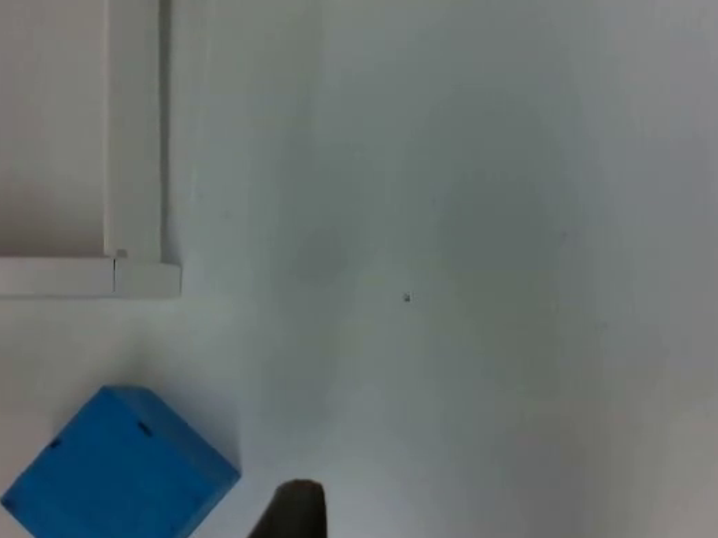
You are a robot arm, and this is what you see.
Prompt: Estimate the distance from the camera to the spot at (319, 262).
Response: Approximately 12.5 inches

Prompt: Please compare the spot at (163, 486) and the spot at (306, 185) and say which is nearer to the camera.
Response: The spot at (163, 486)

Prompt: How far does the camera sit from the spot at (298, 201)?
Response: Approximately 12.7 inches

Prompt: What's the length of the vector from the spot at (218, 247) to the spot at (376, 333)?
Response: Approximately 2.7 inches

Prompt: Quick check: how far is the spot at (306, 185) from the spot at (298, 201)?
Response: Approximately 0.3 inches

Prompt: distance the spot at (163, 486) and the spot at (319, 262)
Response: Approximately 4.0 inches

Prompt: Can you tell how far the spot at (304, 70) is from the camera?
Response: Approximately 13.1 inches

